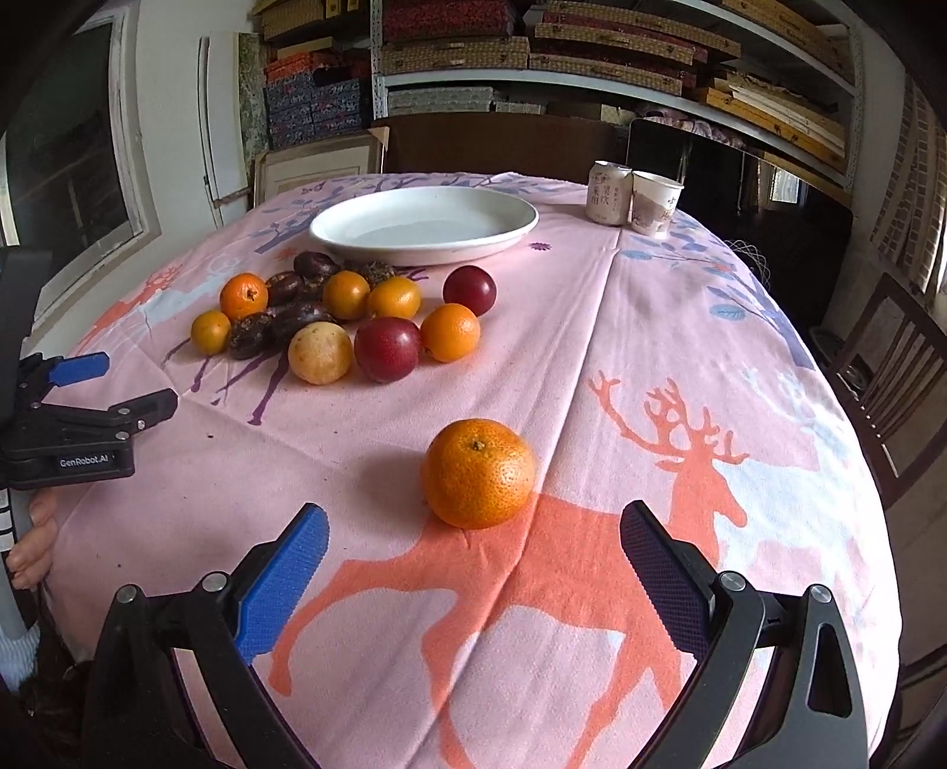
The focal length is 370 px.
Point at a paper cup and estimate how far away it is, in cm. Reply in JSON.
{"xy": [654, 203], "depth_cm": 38.5}
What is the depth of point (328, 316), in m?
0.236
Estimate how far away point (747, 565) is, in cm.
12.6
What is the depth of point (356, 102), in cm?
103.8
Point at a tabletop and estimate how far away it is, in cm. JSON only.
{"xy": [592, 332], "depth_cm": 25.5}
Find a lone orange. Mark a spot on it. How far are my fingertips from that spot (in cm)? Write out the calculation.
Where the fingertips would meet: at (478, 504), depth ≈ 12.9 cm
Lone orange: at (478, 481), depth ≈ 12.9 cm
Forward = object depth − fingertip depth = 12.9 − 12.9 = 0.0 cm
Right of the fingertips ≈ 0.0 cm
Down from the fingertips ≈ -0.9 cm
Distance = √(forward² + right² + down²) = √(0.0² + 0.0² + (-0.9)²) = 0.9 cm
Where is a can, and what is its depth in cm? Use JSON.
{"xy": [610, 193], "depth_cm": 41.3}
